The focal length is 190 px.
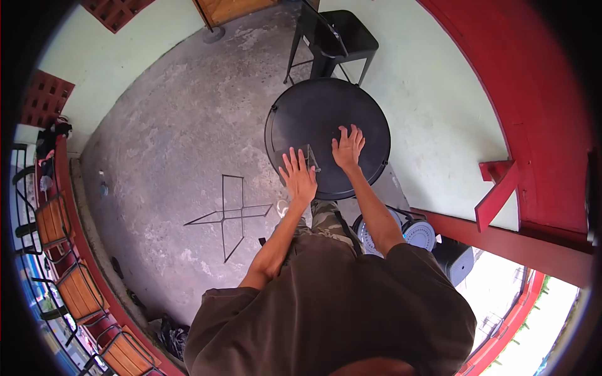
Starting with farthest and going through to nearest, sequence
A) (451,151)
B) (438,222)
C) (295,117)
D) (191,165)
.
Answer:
(191,165) > (438,222) > (451,151) > (295,117)

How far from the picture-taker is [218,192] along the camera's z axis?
52.38 inches

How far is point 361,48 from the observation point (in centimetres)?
64.5

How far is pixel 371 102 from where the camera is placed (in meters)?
0.644

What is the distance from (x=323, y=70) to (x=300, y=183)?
56.3cm

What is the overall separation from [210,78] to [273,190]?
3.635 feet

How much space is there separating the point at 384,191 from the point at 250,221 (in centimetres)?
106.9

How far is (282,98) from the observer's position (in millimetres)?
627

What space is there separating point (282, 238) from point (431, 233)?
3.348 ft

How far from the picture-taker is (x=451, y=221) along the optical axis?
1047 mm

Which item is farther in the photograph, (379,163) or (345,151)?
(379,163)

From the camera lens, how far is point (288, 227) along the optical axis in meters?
0.470

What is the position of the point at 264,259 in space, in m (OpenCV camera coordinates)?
(-0.090, 0.141, 0.402)

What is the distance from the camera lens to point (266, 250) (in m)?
0.422

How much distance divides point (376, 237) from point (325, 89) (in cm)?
52.7

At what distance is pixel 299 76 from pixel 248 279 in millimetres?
1501

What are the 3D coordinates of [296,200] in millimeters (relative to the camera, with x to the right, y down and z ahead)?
(-26, 13, 540)

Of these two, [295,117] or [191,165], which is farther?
[191,165]

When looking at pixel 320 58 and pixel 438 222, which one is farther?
pixel 438 222

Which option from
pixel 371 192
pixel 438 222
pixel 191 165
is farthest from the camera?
pixel 191 165

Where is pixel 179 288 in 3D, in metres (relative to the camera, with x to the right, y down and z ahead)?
(-1.176, 0.872, 1.367)

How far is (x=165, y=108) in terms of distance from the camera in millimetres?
1207

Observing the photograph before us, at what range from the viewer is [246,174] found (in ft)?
4.429
